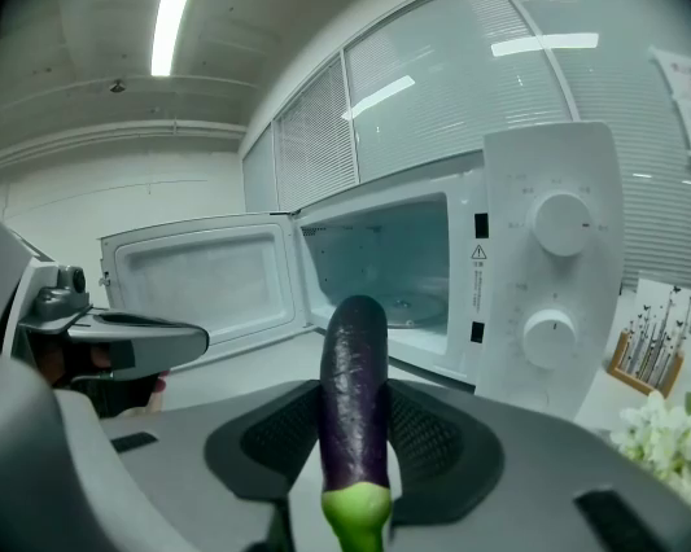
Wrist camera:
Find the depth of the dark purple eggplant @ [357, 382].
0.096 m, roughly.
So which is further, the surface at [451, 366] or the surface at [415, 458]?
I'd go with the surface at [451, 366].
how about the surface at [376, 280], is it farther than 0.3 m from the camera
Yep
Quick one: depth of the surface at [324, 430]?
The camera is 0.087 m from the surface at [324, 430].
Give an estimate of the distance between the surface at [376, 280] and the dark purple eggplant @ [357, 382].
approx 0.466 m
